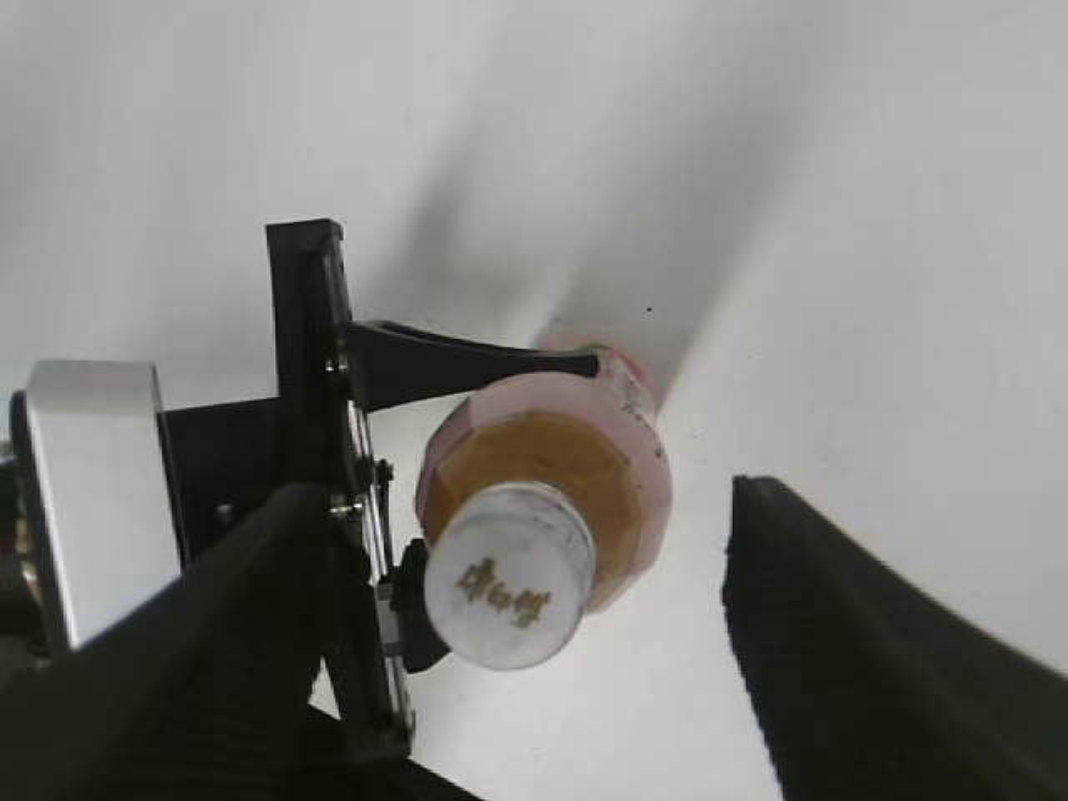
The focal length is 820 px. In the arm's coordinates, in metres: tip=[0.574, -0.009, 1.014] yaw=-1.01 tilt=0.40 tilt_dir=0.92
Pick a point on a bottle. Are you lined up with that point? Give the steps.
Bottle: pixel (559, 459)
Where the gripper would land: (541, 518)
Error right in the picture: about 0.000 m
Error up in the picture: about 0.004 m
Picture right, in the arm's axes = (cos(yaw), sin(yaw)) = (cos(-1.01), sin(-1.01)) = (0.532, -0.847)
Picture up, in the arm's axes = (-sin(yaw), cos(yaw)) = (0.847, 0.532)
Move = error right * picture right + error up * picture up = 0.000 * (0.532, -0.847) + 0.004 * (0.847, 0.532) = (0.003, 0.002) m
Target = tip + move = (0.574, -0.009) + (0.003, 0.002) = (0.577, -0.007) m
Length of the move = sqrt(0.003^2 + 0.002^2) = 0.004 m
Lined up (within 0.02 m)? 0.004 < 0.02, so yes
